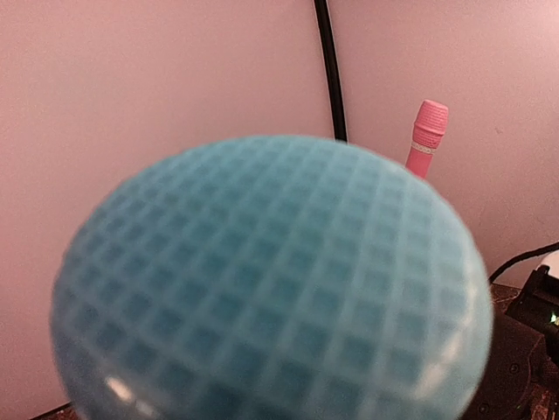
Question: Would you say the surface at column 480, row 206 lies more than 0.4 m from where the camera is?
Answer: Yes.

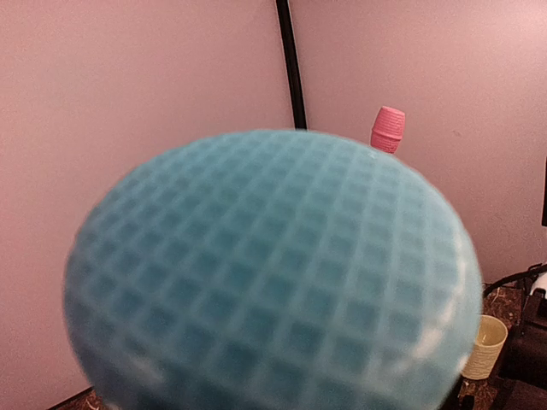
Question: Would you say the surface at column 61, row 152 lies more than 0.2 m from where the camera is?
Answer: Yes.

